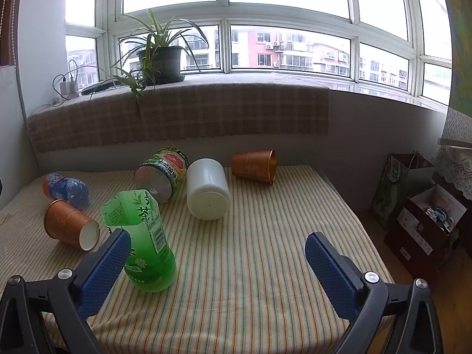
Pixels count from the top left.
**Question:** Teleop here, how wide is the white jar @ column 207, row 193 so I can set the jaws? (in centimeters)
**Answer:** 6.7

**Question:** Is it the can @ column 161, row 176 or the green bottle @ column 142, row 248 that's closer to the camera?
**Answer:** green bottle

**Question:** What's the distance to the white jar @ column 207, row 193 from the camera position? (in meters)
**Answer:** 0.313

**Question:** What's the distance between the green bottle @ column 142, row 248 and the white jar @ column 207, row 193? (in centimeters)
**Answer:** 14.4

